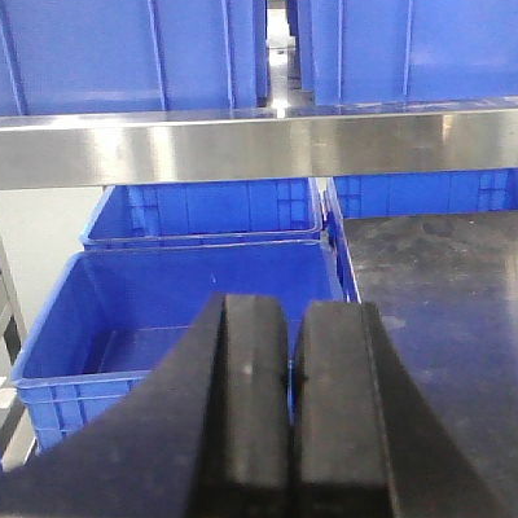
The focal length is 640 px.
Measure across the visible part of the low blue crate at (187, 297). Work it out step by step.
Actual size ~ 49.9 cm
Endpoints: (13, 371), (319, 243)
Apparent size = sqrt((319 - 13)**2 + (371 - 243)**2) = 332 px
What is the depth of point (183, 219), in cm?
137.4
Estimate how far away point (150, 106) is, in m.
0.615
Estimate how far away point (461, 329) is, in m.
0.456
